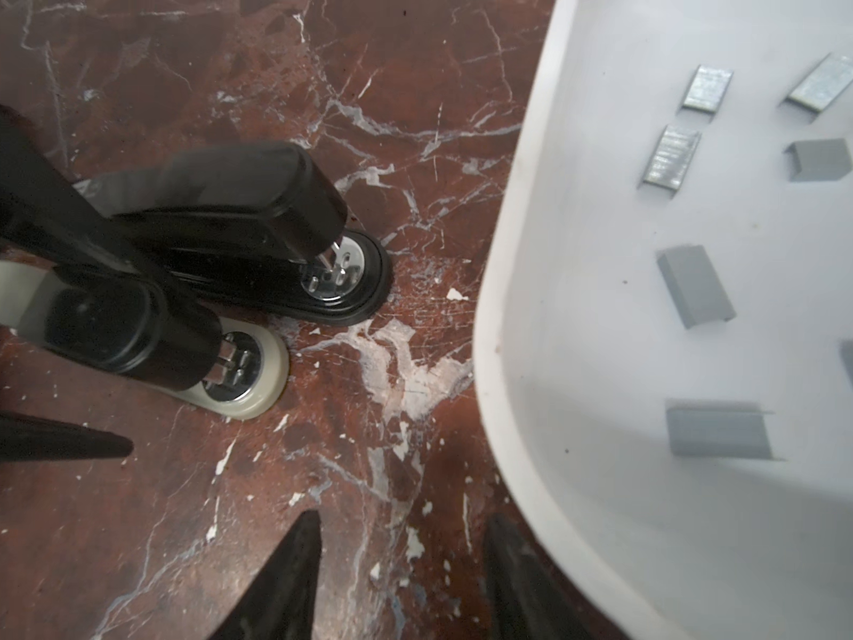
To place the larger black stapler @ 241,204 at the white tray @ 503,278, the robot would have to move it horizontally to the right in the image.
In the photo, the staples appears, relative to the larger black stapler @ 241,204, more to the right.
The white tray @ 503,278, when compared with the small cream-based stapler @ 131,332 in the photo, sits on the right.
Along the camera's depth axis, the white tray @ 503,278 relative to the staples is closer.
